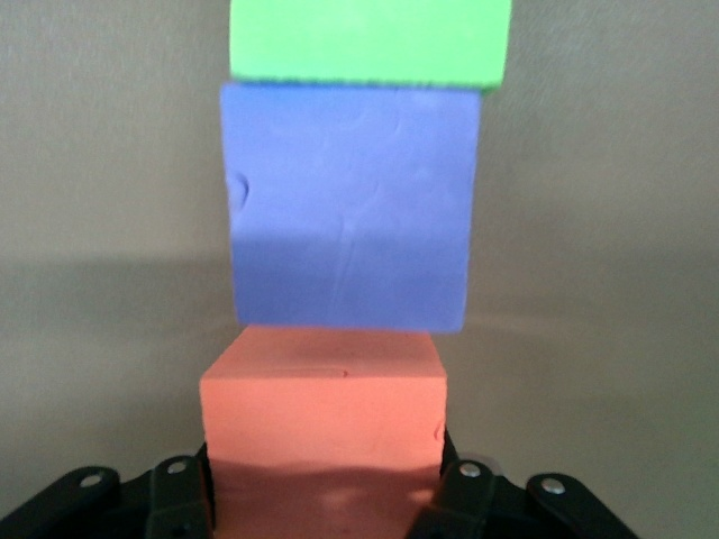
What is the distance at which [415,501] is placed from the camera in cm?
11.2

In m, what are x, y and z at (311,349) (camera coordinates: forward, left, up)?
(0.122, 0.014, -0.021)

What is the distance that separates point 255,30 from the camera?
0.302 ft

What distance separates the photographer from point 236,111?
99 mm

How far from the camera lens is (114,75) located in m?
0.147

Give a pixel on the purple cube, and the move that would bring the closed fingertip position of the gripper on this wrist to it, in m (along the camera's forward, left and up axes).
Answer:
(349, 207), offset (-0.060, -0.007, 0.078)

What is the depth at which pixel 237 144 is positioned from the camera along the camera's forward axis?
101 millimetres

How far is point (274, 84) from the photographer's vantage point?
0.321 feet

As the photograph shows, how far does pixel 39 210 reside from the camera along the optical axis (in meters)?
0.159

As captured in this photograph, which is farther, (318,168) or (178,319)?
(178,319)

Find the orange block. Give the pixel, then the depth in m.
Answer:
(324, 398), 0.106 m

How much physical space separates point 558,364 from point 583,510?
0.081 m

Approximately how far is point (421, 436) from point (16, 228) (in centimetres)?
16.3

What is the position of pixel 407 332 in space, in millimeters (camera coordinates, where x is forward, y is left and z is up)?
(133, -13, -18)

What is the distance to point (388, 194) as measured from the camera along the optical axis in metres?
0.104

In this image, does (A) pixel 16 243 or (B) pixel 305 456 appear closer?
(B) pixel 305 456

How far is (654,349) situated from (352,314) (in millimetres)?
132

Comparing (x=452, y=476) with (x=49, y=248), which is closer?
(x=452, y=476)

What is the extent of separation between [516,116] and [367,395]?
0.107 m
